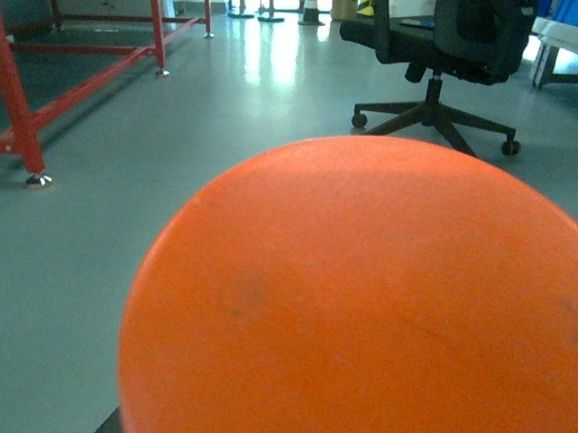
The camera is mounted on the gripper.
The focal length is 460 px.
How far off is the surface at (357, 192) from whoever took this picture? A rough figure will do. 90 millimetres.
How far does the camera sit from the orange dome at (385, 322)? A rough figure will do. 73 millimetres.
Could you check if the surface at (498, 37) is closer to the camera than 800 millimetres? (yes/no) No.
